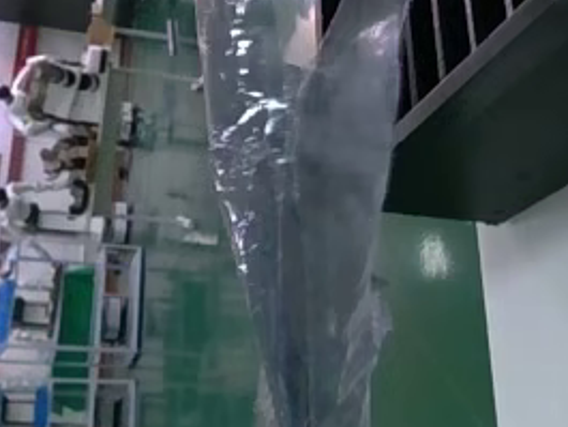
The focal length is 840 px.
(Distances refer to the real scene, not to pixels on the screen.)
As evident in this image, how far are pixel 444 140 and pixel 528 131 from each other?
0.050m

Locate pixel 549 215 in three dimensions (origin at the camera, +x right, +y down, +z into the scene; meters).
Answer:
(0.191, 0.001, 0.612)

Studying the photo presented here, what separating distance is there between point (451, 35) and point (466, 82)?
90 mm

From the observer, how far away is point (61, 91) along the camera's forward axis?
477.0 centimetres

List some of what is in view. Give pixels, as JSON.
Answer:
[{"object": "bag", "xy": [309, 138]}]

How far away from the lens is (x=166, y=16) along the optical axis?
640.9 centimetres

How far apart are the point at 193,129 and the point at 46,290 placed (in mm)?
2147

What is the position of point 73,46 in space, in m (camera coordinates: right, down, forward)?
(-2.079, -1.659, 8.189)

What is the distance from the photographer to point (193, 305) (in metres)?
5.165

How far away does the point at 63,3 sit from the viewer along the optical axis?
7.580 m

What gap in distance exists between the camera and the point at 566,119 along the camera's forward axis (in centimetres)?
49.4

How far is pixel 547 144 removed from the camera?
1.727ft

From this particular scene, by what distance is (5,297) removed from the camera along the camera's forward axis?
6.300 m

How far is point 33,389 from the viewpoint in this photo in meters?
6.416
